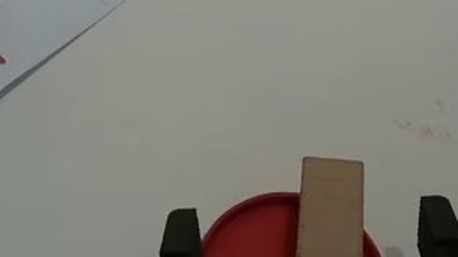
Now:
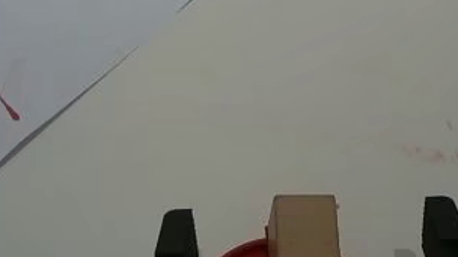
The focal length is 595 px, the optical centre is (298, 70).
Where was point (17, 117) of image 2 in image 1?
[2, 61]
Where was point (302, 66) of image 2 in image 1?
[296, 38]
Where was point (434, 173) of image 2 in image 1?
[427, 152]
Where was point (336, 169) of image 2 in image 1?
[327, 139]
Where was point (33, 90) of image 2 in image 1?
[21, 38]
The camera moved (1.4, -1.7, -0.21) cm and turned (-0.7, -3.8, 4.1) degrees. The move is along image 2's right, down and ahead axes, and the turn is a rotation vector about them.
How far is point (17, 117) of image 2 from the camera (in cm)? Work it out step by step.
Same point in image 1: (2, 61)
Lens distortion: small
Without the rotation = (2, 61) rotated by (0.7, 3.8, -4.1) degrees = (50, 73)
Disparity in y = 73 - 117 = -44 px
Pixels from centre = 73 - 70 = 3 px
Depth = (focal length × move down - pixels from centre × move ahead) / disparity = (595 × (-1.7) - 3 × (-0.21)) / (-44) = (-1011.5 - (-0.63)) / (-44) = -1010.87 / (-44) = 23.0 cm
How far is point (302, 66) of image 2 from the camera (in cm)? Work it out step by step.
Same point in image 1: (296, 38)
Lens distortion: small
Without the rotation = (296, 38) rotated by (0.7, 3.8, -4.1) degrees = (333, 29)
Disparity in y = 29 - 66 = -37 px
Pixels from centre = 29 - 70 = -41 px
Depth = (focal length × move down - pixels from centre × move ahead) / disparity = (595 × (-1.7) - (-41) × (-0.21)) / (-37) = (-1011.5 - 8.61) / (-37) = -1020.11 / (-37) = 27.6 cm
